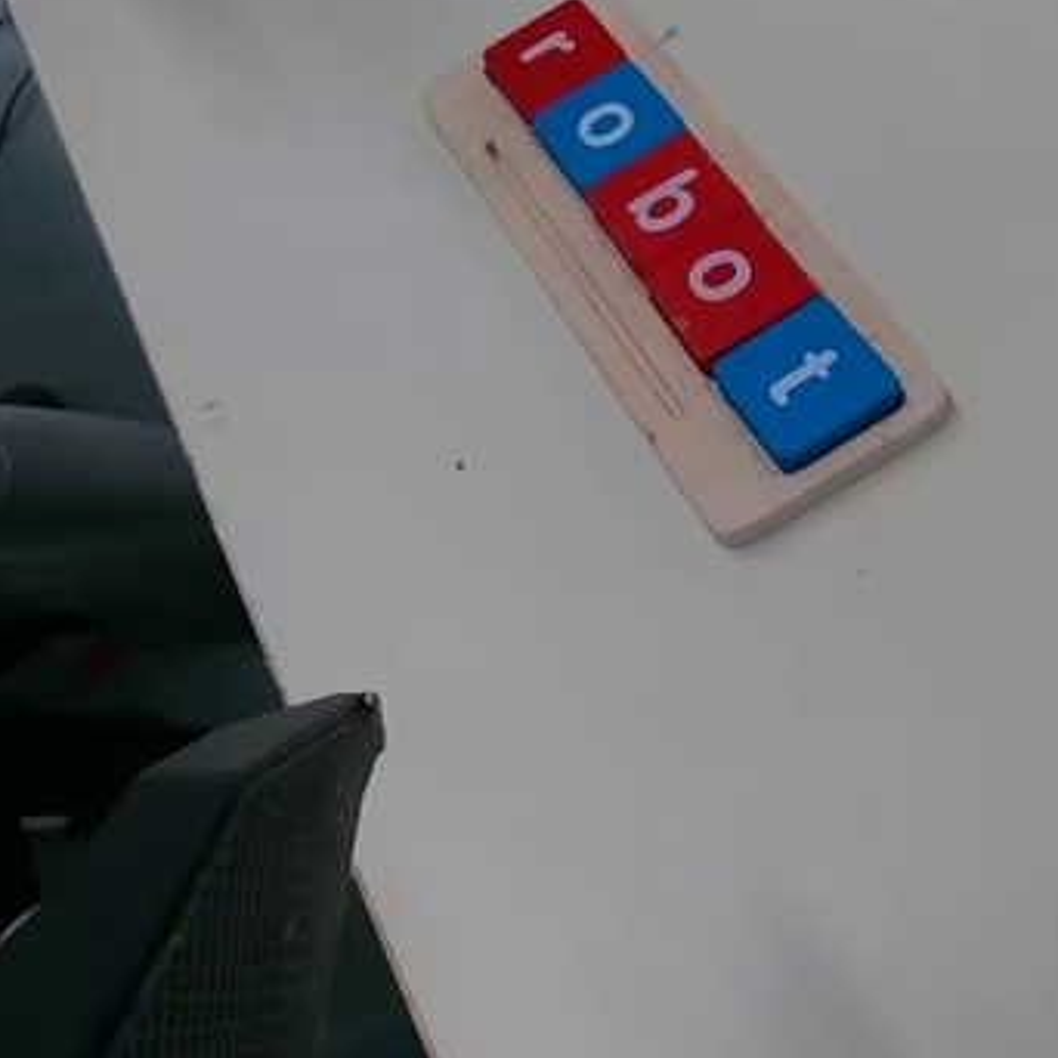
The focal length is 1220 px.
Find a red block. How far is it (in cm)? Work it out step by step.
Pixel: (564, 47)
Edge pixels: (501, 88), (602, 24)
Span in pixels = sqrt((602 - 501)^2 + (88 - 24)^2) = 120 px
Real span ≈ 3.3 cm
Depth = focal length * real span / span in pixels = 1220 * 3.3 / 120 = 33.5 cm
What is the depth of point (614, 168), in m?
0.304
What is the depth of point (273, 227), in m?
0.330
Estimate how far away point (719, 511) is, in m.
0.269
